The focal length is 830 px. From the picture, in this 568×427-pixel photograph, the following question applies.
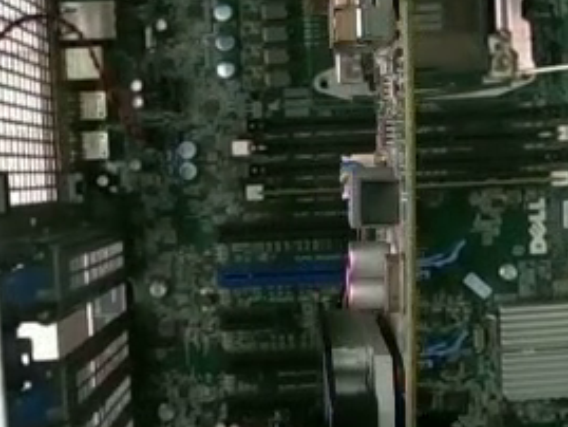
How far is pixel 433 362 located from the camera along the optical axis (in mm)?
392

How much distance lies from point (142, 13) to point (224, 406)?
7.46 inches

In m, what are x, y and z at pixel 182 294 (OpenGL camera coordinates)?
(-0.048, -0.038, -0.398)

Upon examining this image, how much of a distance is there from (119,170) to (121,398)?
0.341ft

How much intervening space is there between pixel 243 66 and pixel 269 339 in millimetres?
129

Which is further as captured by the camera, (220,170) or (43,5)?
(220,170)

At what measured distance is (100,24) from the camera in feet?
1.185

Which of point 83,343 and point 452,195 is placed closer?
point 83,343

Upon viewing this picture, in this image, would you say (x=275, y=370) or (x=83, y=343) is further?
(x=275, y=370)

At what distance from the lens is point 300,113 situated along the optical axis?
1.280 feet

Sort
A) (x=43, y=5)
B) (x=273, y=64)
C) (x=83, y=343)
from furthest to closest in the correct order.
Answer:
(x=273, y=64), (x=43, y=5), (x=83, y=343)

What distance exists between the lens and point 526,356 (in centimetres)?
38.8

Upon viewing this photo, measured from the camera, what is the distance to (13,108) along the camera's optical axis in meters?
0.312

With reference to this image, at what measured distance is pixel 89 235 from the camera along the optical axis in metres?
0.338

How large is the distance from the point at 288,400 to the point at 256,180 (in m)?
0.105

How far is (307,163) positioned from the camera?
0.389 metres

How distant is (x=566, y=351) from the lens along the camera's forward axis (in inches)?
15.27

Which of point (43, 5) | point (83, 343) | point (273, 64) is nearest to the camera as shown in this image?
point (83, 343)

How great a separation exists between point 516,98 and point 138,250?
0.631ft

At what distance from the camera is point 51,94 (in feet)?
1.165

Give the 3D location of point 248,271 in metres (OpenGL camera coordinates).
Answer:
(-0.016, -0.027, -0.393)

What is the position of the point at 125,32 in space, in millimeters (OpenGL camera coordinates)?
(-74, 85, -391)

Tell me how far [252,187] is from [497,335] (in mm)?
136
